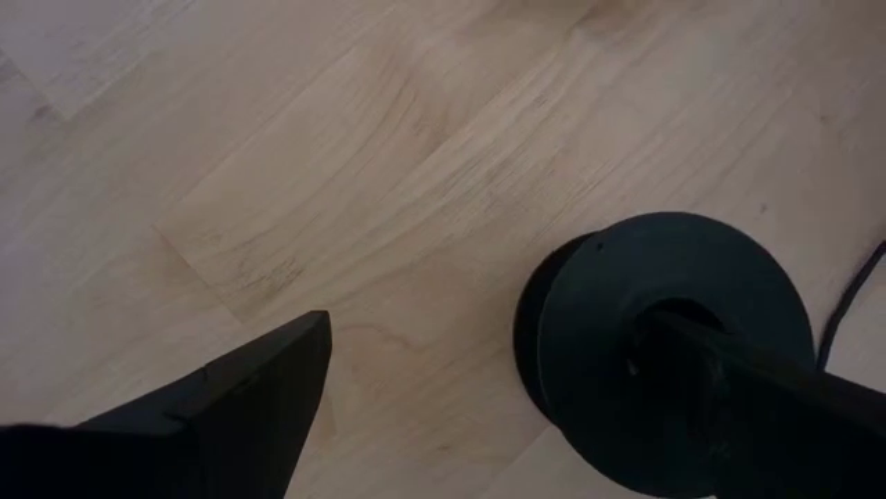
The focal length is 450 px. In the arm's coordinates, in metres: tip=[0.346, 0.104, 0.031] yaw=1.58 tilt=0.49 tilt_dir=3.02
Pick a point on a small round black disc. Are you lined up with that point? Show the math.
Small round black disc: at (591, 333)
Going straight down, the gripper lands at: (470, 328)
Gap right in the picture ~ 0.026 m
Gap up in the picture ~ -0.001 m
Picture right, in the arm's axes = (cos(yaw), sin(yaw)) = (cos(1.58), sin(1.58)) = (-0.009, 1.000)
Picture up, in the arm's axes = (-sin(yaw), cos(yaw)) = (-1.000, -0.009)
Move = gap right * picture right + gap up * picture up = 0.026 * (-0.009, 1.000) + (-0.001) * (-1.000, -0.009) = (0.001, 0.026) m
Target = tip + move = (0.346, 0.104) + (0.001, 0.026) = (0.347, 0.130) m
Length of the move = sqrt(0.001**2 + 0.026**2) = 0.026 m
Lined up (within 0.02 m)? 0.026 >= 0.02, so no
